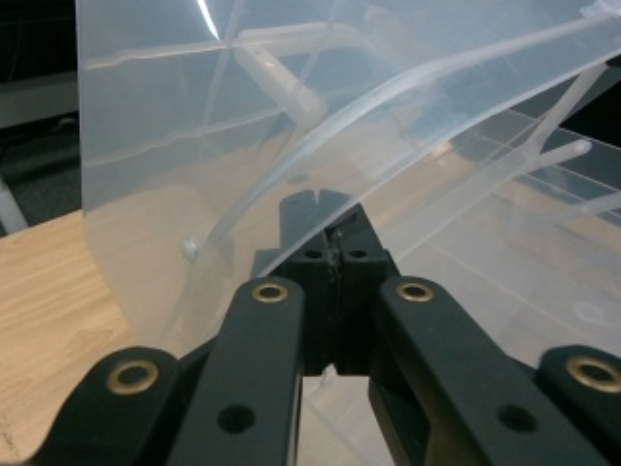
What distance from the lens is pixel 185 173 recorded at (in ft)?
0.523

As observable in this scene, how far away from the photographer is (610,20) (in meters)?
0.151

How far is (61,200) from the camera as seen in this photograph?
4.893 ft

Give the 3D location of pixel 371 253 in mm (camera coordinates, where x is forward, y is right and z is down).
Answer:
(88, 12, 4)

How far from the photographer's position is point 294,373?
0.058 m

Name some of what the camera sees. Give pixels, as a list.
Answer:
- lid (195,146)

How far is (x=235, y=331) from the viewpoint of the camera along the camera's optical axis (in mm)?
67

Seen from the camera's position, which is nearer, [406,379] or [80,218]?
[406,379]

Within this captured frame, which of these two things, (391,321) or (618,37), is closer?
(391,321)

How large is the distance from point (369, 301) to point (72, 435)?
58mm

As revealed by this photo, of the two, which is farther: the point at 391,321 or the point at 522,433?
the point at 391,321

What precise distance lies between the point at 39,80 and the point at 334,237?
1.729 metres

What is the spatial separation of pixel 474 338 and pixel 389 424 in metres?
0.023

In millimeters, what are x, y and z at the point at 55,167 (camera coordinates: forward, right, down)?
(1649, -1047, -267)

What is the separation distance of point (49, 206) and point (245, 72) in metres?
1.622

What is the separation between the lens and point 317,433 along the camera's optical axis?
0.299 meters

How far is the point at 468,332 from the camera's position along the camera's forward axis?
0.067 m

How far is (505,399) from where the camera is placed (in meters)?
0.054
